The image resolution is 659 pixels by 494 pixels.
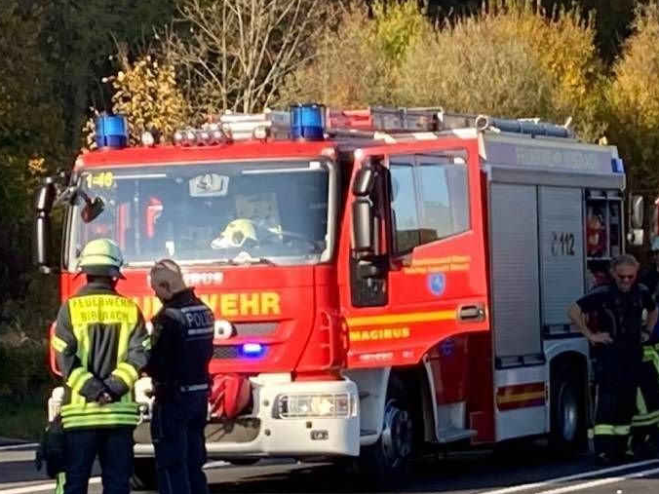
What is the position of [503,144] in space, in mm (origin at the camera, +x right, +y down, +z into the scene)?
(1439, -847, 18206)

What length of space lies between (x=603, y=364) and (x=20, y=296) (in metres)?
14.0

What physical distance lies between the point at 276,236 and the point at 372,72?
22032 mm

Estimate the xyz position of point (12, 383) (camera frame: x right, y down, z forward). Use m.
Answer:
(-4.34, 1.86, 30.79)

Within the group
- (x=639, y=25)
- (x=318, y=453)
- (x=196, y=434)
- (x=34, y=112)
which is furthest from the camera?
(x=639, y=25)

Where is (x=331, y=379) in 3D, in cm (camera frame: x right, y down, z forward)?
(2, 96, 1603)

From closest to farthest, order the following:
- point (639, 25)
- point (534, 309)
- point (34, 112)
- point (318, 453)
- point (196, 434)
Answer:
point (196, 434) → point (318, 453) → point (534, 309) → point (34, 112) → point (639, 25)

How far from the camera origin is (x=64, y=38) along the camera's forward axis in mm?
47537

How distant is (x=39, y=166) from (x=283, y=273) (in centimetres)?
1512

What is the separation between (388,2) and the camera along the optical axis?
1736 inches

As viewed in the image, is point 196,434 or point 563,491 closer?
point 196,434

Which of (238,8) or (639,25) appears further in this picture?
(639,25)

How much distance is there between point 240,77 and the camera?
38479 millimetres

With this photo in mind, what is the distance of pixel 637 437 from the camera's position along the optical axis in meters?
19.7

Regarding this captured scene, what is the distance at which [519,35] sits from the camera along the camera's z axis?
134 ft

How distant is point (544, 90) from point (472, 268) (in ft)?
73.0

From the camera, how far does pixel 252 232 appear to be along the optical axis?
53.8ft

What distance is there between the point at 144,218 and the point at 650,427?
5342mm

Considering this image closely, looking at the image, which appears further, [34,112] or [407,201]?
[34,112]

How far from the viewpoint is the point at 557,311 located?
62.8 ft

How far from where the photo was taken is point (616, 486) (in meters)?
16.7

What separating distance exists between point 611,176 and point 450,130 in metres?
3.28

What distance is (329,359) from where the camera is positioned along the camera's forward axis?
52.8 ft
